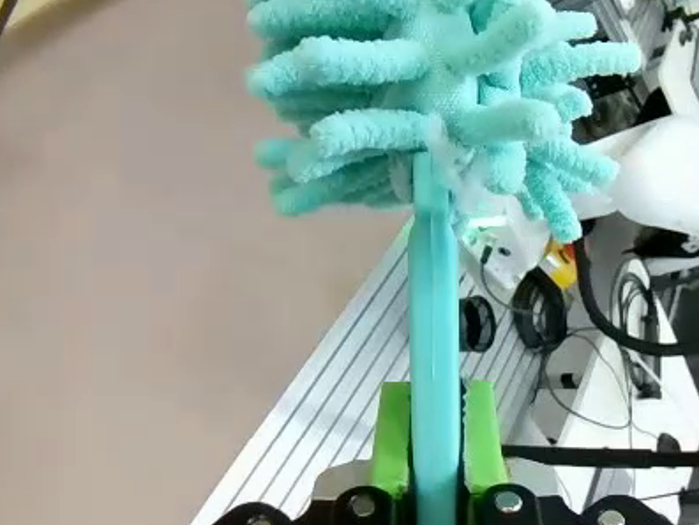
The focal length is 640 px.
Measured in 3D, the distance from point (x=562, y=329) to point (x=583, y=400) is 162 millimeters.
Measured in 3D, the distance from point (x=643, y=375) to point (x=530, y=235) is 446 millimeters.
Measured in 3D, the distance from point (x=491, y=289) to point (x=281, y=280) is 530 millimeters.
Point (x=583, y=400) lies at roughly 1054 millimeters from the camera.
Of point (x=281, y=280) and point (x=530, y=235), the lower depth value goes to point (x=281, y=280).
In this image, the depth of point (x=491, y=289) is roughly 1060 millimeters.
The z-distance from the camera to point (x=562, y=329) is 1169 millimeters.
